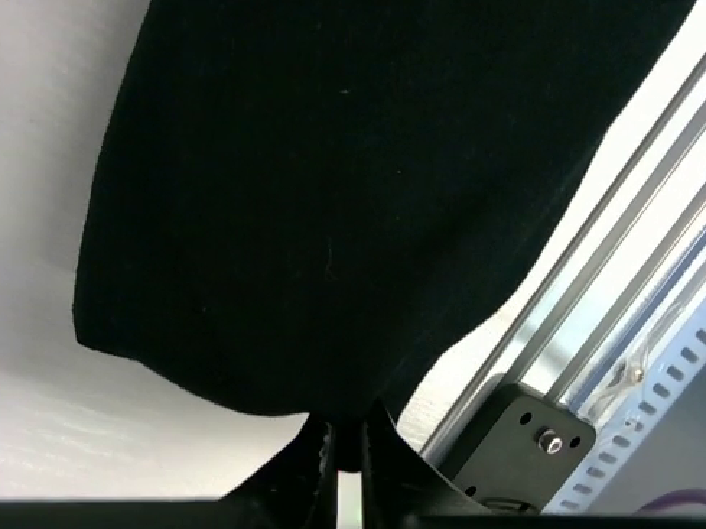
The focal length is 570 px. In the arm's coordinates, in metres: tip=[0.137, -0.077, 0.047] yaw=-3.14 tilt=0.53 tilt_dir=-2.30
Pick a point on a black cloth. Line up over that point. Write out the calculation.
Black cloth: at (340, 166)
Where the gripper would land: (299, 331)
Offset right in the picture ~ 0.001 m
Offset up in the picture ~ 0.060 m
Picture right, in the arm's axes = (cos(yaw), sin(yaw)) = (cos(-3.14), sin(-3.14)) = (-1.000, -0.002)
Picture up, in the arm's axes = (-sin(yaw), cos(yaw)) = (0.002, -1.000)
Move = offset right * picture right + offset up * picture up = 0.001 * (-1.000, -0.002) + 0.060 * (0.002, -1.000) = (-0.001, -0.060) m
Target = tip + move = (0.137, -0.077) + (-0.001, -0.060) = (0.136, -0.137) m
Distance to move = sqrt((-0.001)**2 + (-0.060)**2) = 0.060 m
Lined up before moving (within 0.02 m)? 0.060 >= 0.02, so no
